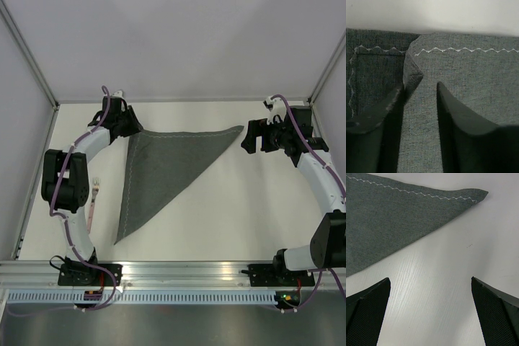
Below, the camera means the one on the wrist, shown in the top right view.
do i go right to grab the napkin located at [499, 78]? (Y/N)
Y

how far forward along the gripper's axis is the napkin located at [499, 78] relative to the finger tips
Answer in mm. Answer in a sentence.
Depth-wise, along the approach, the napkin located at [499, 78] lies in front of the fingers by 88 millimeters.

